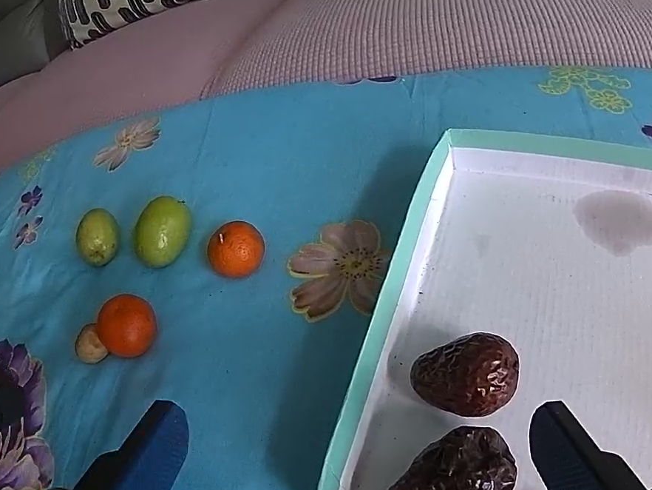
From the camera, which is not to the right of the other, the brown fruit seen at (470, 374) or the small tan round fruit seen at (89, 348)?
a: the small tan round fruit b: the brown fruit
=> a
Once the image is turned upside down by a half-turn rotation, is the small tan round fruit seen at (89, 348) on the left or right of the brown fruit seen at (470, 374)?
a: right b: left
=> a
